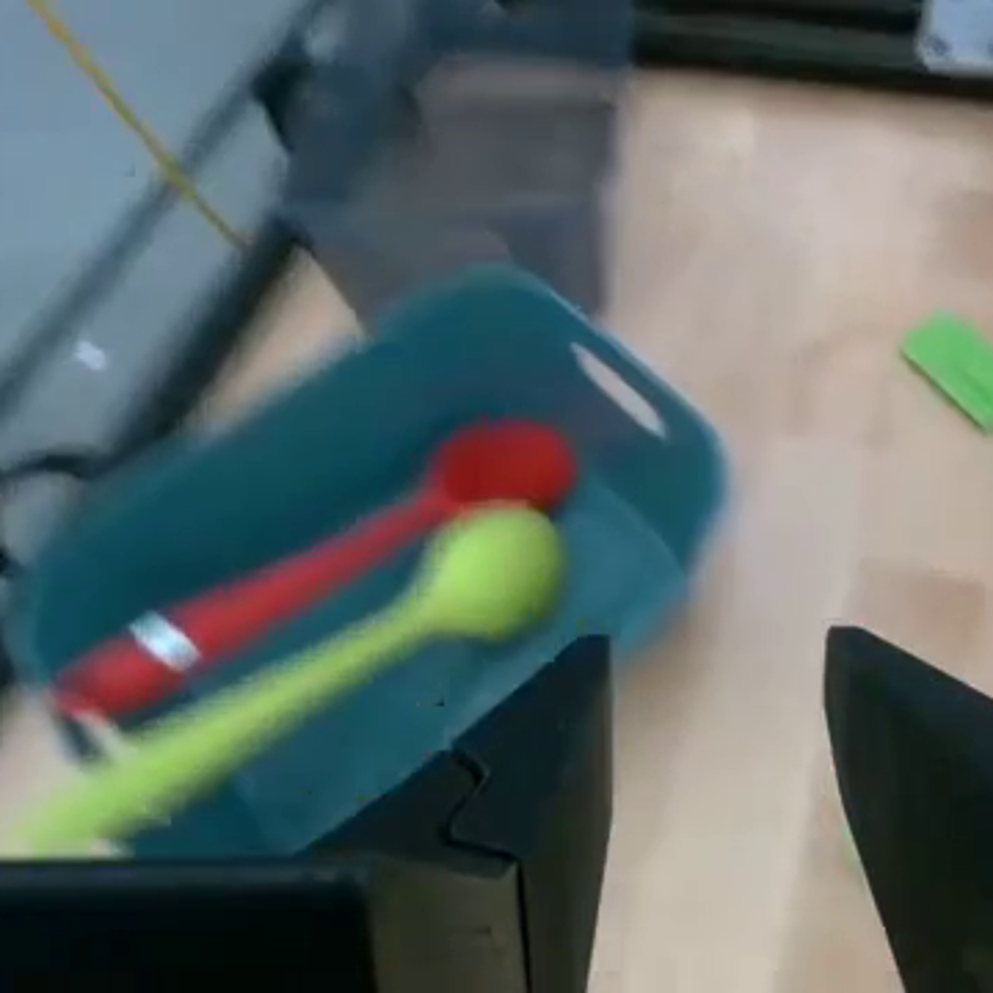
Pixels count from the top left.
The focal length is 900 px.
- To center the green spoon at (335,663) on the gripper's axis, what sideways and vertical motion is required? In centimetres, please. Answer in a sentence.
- To line the gripper up with the green spoon at (335,663) in its own frame, it should move 9.8 cm to the left and 8.1 cm down.
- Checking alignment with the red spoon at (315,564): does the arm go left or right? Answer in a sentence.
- The side of the gripper that the red spoon at (315,564) is on is the left.
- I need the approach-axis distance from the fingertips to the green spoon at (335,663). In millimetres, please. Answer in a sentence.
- To be level with the green spoon at (335,663), the gripper must still advance 138 mm.
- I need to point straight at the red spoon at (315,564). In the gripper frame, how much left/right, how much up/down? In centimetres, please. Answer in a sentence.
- The in-plane displacement from the gripper axis to the red spoon at (315,564) amounts to 12.0 cm to the left and 7.1 cm down.
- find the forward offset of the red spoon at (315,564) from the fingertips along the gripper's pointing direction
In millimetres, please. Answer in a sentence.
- Only counting the approach direction, the red spoon at (315,564) is forward of the fingertip plane by 190 mm.
